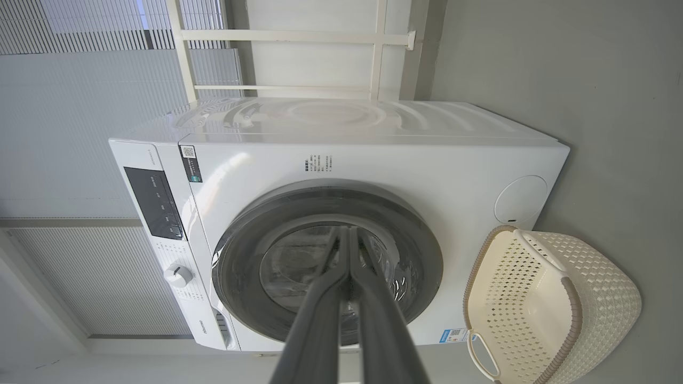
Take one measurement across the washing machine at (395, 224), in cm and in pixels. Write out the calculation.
Physical size ~ 73.8 cm
Opposite edges: (143, 224), (533, 224)
Size in pixels = 533 - 143 = 390 px
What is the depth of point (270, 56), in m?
0.988
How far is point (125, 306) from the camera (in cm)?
172.8
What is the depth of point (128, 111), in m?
1.121
